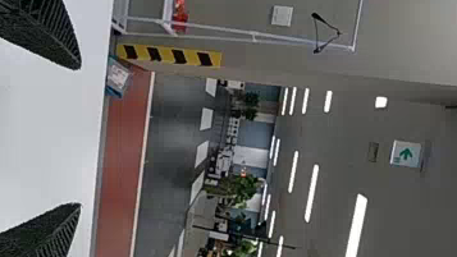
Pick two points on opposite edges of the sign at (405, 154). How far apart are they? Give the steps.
True size ≈ 21.2 cm
Opposite edges: (405, 165), (407, 142)
Apparent size = √((407 − 405)² + (165 − 142)²) = 23 px
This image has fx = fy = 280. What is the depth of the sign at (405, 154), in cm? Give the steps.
Depth = focal length × true size / apparent size = 280 × 21.2 / 23 = 258.1 cm
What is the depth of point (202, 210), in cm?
812.1
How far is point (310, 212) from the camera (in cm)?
582.4
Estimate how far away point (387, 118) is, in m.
3.291
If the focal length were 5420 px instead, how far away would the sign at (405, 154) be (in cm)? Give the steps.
Depth = focal length × true size / apparent size = 5420 × 21.2 / 23 = 4995.8 cm
